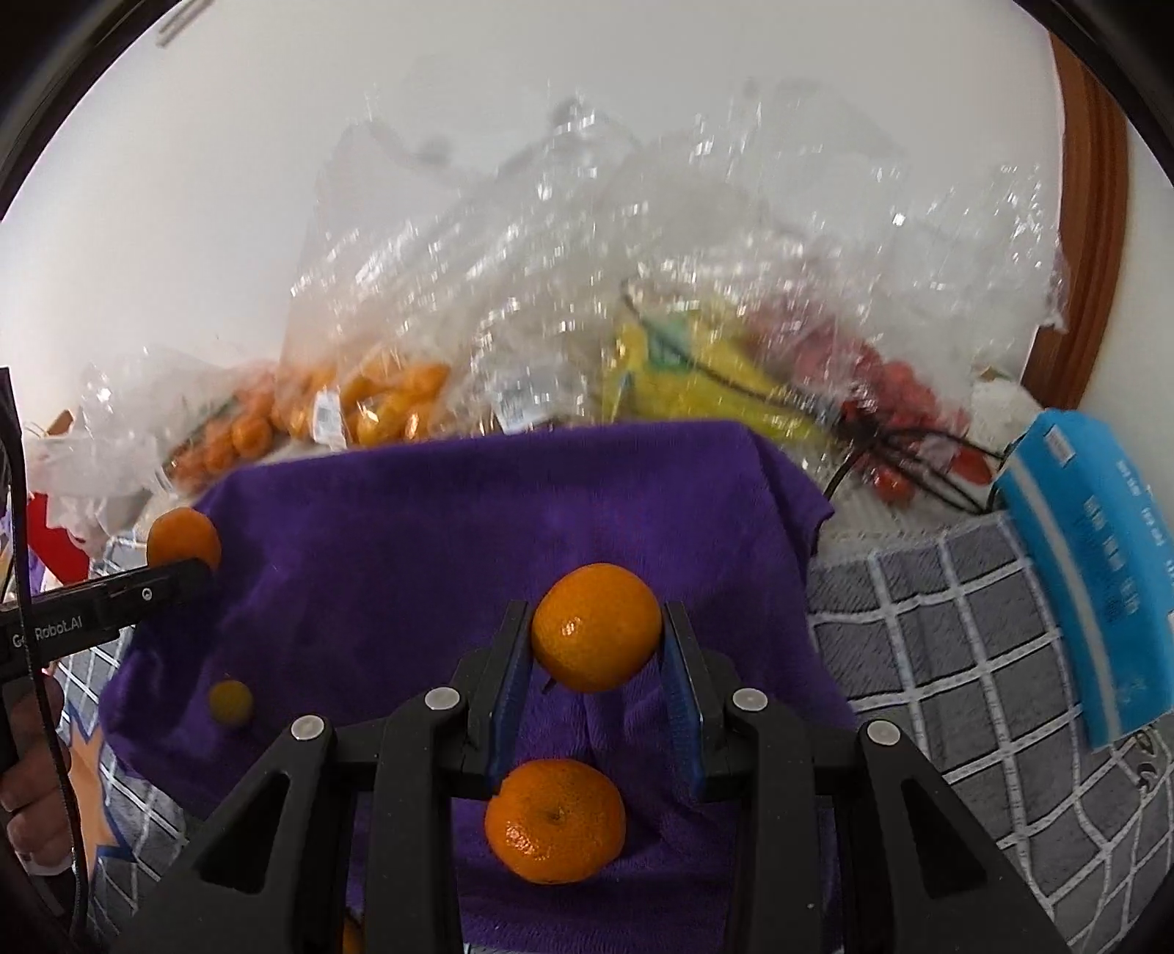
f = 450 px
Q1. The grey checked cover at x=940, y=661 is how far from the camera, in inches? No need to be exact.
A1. 5 inches

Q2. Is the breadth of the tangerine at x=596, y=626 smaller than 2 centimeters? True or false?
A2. False

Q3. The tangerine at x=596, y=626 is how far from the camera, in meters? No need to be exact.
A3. 0.10 meters

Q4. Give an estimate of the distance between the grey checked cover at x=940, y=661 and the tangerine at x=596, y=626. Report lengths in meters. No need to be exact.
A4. 0.15 meters

